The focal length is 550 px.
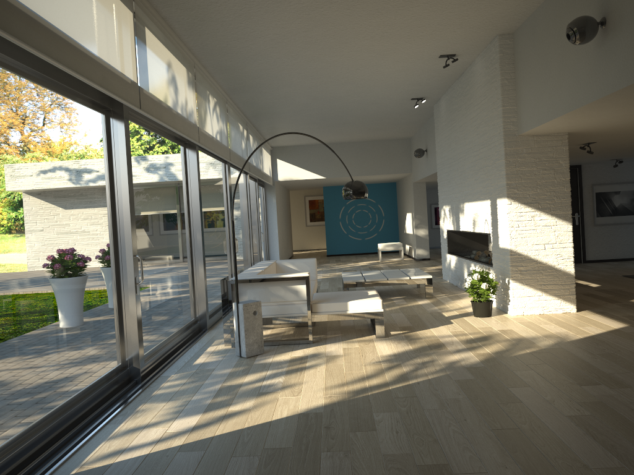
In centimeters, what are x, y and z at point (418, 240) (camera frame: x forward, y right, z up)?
(1367, 252, -26)

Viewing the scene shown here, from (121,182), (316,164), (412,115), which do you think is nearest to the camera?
(121,182)

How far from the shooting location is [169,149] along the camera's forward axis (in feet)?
18.1

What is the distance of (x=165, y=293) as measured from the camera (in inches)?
200

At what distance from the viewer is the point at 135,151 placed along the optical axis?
4.54m

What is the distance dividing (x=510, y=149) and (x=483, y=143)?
75 centimetres

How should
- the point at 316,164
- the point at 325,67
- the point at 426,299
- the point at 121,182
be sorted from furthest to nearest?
the point at 316,164, the point at 426,299, the point at 325,67, the point at 121,182

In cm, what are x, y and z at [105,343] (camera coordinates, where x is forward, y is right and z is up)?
(395, -152, -81)

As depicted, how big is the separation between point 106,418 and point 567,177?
5.04 m

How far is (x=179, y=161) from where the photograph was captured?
5865mm

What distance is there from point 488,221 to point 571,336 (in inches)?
81.4

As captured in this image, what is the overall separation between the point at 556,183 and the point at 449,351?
8.22ft

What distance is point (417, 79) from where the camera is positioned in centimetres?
768

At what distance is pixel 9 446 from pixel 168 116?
10.2 ft

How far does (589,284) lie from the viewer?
801cm

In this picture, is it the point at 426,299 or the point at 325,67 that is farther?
the point at 426,299

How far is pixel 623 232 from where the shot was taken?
427 inches

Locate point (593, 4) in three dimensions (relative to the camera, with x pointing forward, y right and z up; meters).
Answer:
(4.13, 2.08, 1.70)

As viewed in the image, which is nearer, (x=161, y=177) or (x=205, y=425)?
(x=205, y=425)

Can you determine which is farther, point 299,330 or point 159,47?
point 299,330

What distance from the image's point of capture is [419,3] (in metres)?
4.91

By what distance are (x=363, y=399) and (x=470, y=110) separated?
488cm

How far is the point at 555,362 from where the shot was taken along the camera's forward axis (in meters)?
4.09
